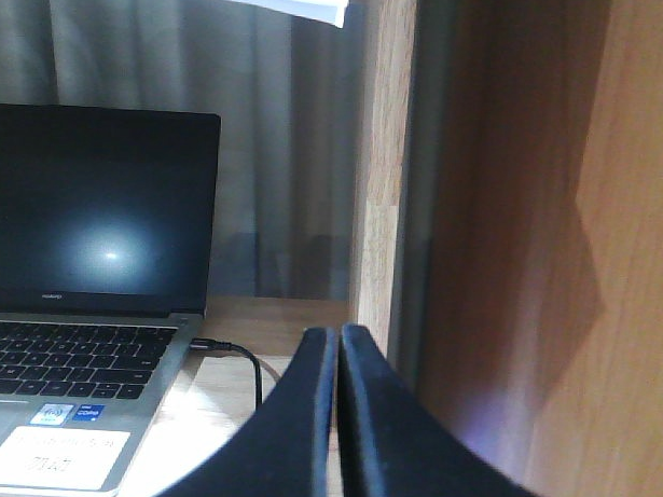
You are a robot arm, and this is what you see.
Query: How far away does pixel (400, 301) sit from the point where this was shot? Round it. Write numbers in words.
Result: seventy-four centimetres
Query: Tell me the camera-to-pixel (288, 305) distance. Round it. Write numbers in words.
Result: sixty-two centimetres
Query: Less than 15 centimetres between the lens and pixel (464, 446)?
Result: yes
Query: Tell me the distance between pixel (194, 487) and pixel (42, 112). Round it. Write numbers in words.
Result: sixty centimetres
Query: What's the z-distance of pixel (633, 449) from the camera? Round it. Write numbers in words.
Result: thirty-two centimetres
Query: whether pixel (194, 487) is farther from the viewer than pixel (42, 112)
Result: no
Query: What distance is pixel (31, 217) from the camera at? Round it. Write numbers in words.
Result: fifty-four centimetres
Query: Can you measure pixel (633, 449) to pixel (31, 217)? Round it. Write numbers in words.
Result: fifty-five centimetres
